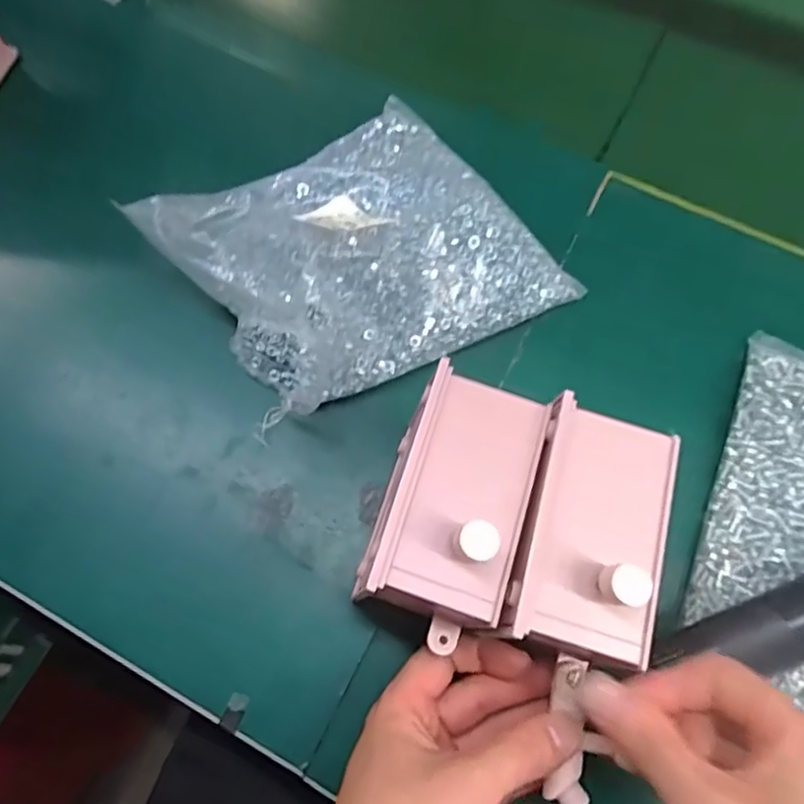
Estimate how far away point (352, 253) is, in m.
0.375
